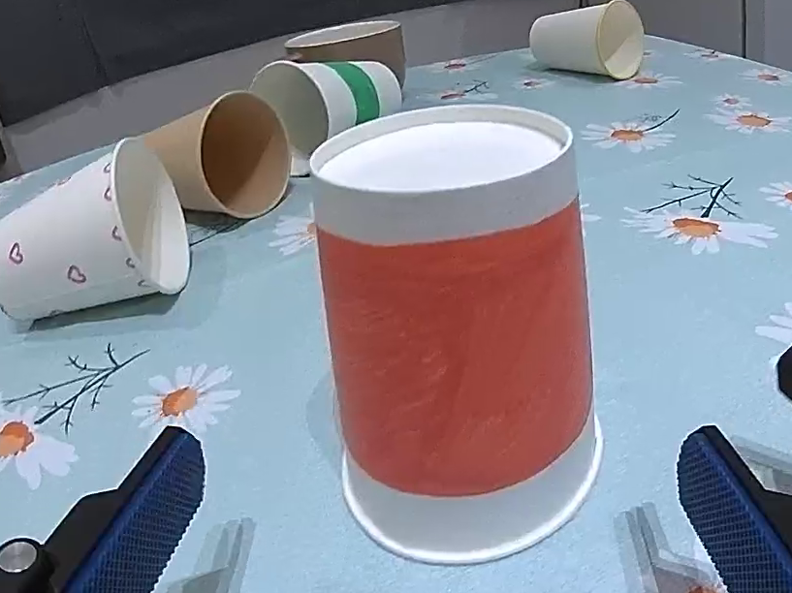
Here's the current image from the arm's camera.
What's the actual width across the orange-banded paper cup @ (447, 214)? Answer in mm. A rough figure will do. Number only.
54

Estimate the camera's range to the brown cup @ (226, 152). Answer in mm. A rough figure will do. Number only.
353

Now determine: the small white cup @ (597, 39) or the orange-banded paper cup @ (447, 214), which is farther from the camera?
small white cup

